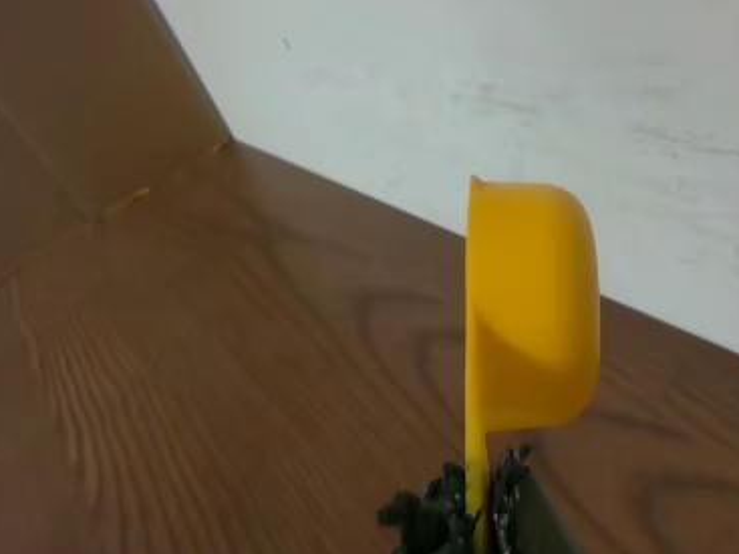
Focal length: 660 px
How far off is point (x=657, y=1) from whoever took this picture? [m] It's roughly 0.270 m from the lens.
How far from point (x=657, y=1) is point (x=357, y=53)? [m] It comes to 0.292 m.
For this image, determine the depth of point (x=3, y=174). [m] The camera is 0.864 m from point (x=3, y=174).
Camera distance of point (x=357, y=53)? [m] Close to 0.525 m.
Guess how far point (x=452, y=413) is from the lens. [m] Close to 0.420 m.
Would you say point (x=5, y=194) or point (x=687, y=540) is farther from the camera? Point (x=5, y=194) lies farther out.
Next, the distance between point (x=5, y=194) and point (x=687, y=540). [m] Roughly 0.860 m.
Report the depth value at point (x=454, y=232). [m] Looks like 0.578 m.
